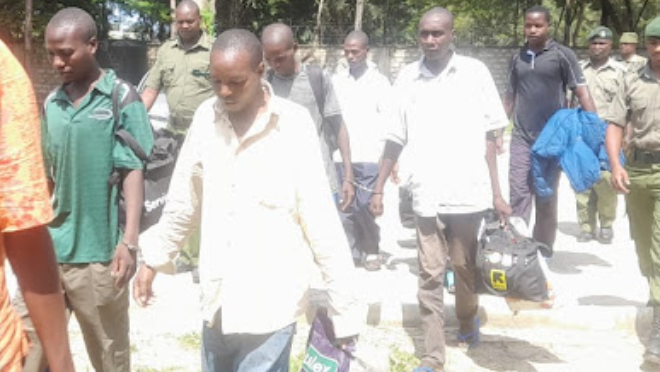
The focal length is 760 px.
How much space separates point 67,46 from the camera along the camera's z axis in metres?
3.39

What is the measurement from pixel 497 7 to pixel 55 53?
3068cm

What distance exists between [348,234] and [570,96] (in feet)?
8.74

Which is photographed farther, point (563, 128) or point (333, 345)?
point (563, 128)

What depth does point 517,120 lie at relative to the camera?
22.4ft

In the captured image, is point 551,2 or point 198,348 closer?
point 198,348

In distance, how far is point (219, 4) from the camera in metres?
30.4

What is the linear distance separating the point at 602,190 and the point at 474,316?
3427 mm

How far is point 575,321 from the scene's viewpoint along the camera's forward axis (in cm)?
547

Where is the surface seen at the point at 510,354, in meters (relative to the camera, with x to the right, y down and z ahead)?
(1.12, 1.04, 5.06)

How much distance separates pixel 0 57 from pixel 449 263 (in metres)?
3.58

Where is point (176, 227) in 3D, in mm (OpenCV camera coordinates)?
(-638, 172, 3138)

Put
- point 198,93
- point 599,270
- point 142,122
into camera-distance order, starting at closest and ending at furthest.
point 142,122 < point 198,93 < point 599,270

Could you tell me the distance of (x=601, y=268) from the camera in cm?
705

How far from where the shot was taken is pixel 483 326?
215 inches

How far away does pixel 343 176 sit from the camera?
6044mm

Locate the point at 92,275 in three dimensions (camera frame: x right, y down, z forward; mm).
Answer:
(-1096, 413, 3479)

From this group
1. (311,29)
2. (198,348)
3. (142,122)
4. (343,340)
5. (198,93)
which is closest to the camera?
(343,340)

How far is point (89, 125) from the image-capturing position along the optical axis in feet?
11.3

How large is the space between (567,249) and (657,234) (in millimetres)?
2920

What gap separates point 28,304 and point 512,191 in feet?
17.6

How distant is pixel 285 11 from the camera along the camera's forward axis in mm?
33425

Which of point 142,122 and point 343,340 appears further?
point 142,122
